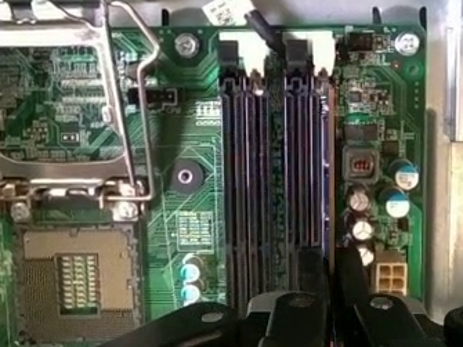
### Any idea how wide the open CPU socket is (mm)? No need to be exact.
about 40 millimeters

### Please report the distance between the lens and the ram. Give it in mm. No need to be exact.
about 164 millimeters

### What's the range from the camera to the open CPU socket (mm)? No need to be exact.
about 186 millimeters

